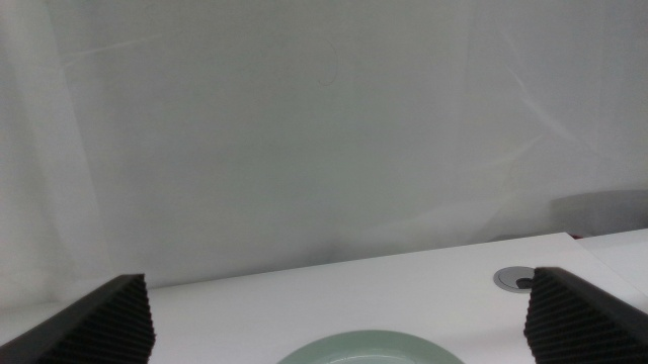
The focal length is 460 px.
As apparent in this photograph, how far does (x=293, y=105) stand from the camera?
0.567 metres

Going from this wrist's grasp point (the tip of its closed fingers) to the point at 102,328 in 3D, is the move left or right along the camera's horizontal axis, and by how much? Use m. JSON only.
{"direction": "left", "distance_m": 0.051}

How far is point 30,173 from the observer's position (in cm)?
55.9

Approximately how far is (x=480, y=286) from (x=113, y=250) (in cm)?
45.8

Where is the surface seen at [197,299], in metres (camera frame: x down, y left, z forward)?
(0.147, 0.156, 0.569)

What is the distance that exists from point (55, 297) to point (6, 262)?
0.075 metres

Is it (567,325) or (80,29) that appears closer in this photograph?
(567,325)

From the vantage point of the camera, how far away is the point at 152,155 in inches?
22.30

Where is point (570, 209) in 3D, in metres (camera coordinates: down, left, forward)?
(0.042, -0.356, 0.665)

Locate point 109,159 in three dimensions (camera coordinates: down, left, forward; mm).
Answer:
(-27, 262, 563)

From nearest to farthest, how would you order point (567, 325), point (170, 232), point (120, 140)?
point (567, 325) < point (120, 140) < point (170, 232)

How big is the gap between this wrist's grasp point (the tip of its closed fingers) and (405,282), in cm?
44.3

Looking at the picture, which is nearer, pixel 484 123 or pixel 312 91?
pixel 312 91

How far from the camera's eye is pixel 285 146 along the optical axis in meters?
0.581

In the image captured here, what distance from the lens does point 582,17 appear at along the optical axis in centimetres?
58.1

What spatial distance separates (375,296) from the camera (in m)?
0.523

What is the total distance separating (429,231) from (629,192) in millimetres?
301

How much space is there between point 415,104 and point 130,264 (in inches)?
16.83

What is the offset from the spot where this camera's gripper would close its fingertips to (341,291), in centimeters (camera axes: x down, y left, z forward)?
(10.0, -1.4, 42.3)

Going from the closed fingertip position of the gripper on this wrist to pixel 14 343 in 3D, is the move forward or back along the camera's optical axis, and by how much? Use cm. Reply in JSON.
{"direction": "back", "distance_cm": 3.9}

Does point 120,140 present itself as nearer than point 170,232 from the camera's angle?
Yes

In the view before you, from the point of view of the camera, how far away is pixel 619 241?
0.603 meters

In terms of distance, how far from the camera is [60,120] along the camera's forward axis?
0.543 meters

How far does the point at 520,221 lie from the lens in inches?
26.02

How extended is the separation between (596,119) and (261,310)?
1.678ft

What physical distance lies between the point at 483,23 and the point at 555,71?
12.1cm

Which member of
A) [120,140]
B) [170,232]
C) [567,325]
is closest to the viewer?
[567,325]
